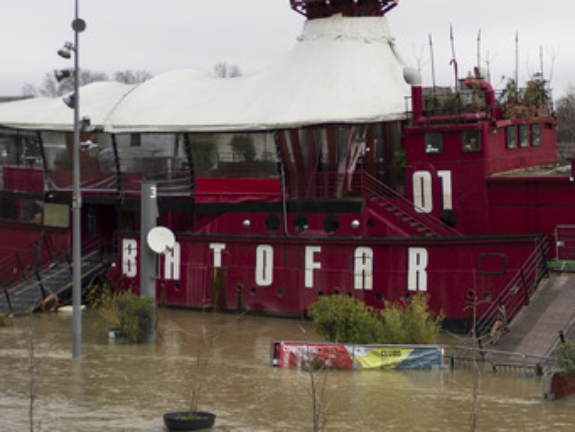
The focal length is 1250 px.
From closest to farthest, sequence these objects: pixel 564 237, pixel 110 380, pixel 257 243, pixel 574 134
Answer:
pixel 110 380 < pixel 564 237 < pixel 257 243 < pixel 574 134

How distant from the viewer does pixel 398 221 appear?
31378mm

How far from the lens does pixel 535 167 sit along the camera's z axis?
32.7m

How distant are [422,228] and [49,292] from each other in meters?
10.5

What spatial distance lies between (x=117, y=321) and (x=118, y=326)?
0.22 m

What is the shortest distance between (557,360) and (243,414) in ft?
17.3

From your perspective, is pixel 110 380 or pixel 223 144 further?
pixel 223 144

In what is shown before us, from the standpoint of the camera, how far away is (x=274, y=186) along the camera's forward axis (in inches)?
1345

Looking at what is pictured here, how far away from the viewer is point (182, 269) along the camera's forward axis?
34938 millimetres

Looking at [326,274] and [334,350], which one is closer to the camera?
[334,350]

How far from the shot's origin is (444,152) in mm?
31105

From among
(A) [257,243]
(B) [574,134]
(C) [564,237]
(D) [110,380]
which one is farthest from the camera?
(B) [574,134]

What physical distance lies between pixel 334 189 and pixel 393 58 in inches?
230

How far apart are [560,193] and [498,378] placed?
7357mm

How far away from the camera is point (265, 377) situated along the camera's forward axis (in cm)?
2400

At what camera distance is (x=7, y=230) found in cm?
4044

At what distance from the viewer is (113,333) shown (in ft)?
95.2

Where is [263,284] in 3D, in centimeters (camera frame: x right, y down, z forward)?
(-61, 180, 3304)

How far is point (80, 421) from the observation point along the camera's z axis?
65.3ft

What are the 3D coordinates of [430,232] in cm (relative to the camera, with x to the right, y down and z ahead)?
(357, 40, 3095)

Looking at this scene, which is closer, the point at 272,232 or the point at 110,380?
the point at 110,380

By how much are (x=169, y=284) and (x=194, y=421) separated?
1658 centimetres

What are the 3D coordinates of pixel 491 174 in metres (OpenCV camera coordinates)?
(5.02, -1.02, 30.47)
